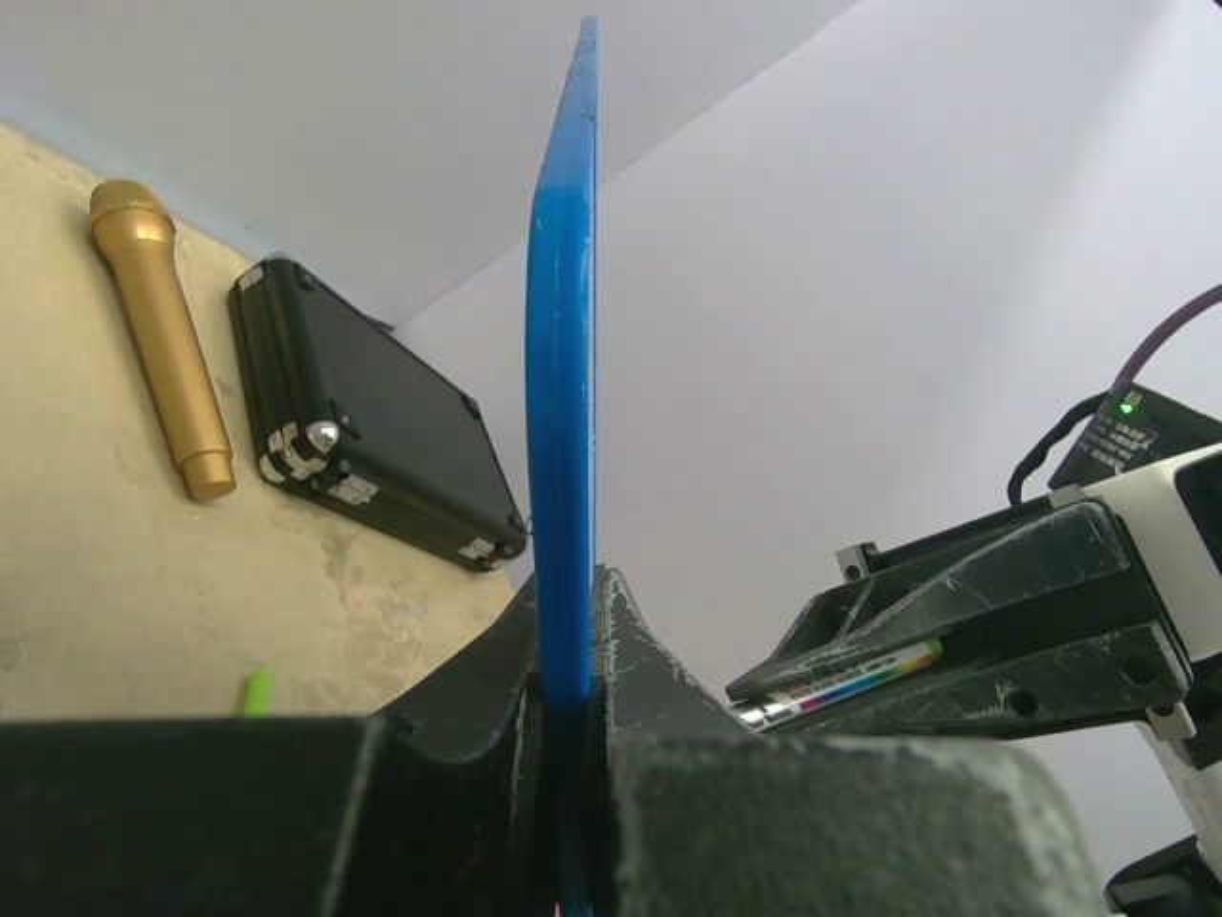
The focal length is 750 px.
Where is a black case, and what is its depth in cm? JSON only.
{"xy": [363, 430], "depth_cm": 55.0}
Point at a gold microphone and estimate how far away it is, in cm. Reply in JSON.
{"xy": [134, 228], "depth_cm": 48.0}
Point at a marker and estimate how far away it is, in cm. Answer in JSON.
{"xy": [799, 698], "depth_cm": 21.5}
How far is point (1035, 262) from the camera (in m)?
0.776
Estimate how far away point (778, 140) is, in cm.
87.4
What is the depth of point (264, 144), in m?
0.623
